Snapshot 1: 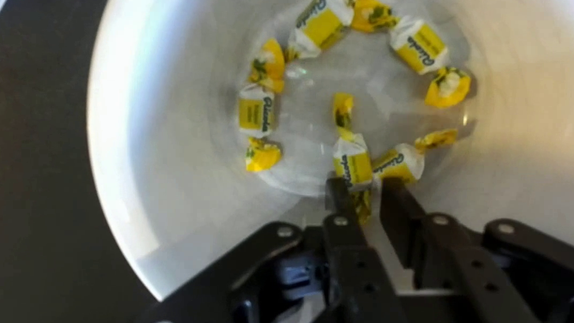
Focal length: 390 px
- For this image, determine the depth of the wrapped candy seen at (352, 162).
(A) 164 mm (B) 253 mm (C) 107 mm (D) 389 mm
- A
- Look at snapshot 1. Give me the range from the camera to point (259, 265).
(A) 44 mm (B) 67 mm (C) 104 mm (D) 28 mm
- C
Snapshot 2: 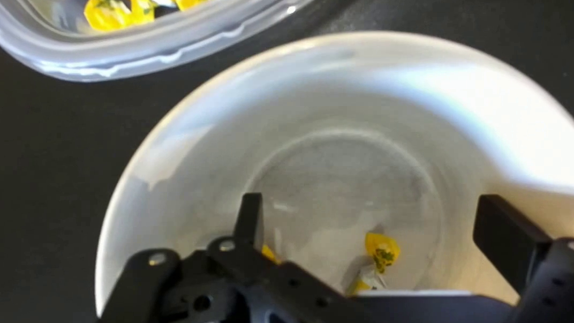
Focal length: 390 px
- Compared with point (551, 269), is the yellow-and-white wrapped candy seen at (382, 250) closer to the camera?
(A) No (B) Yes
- A
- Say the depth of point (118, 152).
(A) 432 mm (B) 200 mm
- B
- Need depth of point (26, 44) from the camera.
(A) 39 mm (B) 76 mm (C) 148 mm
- C
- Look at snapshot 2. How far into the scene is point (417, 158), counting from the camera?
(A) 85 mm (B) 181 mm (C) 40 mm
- B
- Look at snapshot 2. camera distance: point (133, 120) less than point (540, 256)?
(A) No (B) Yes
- A
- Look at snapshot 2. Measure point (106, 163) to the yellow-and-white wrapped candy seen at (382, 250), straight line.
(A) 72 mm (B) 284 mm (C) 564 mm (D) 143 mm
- D
